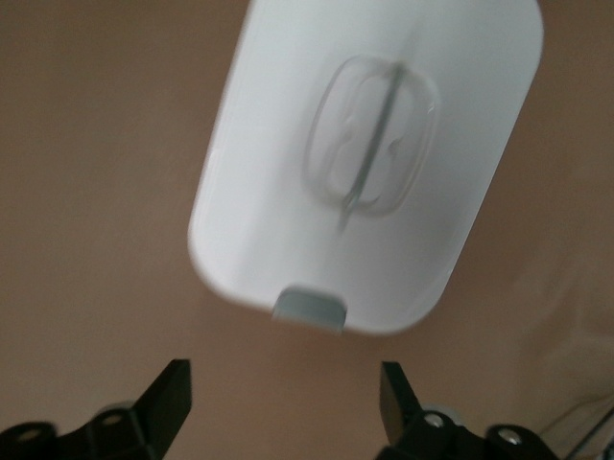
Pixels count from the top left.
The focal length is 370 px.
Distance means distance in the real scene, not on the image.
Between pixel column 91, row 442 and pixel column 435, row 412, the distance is 9.8 centimeters.
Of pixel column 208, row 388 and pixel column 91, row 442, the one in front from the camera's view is pixel column 91, row 442.
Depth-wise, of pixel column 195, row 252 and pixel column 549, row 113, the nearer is pixel column 195, row 252.
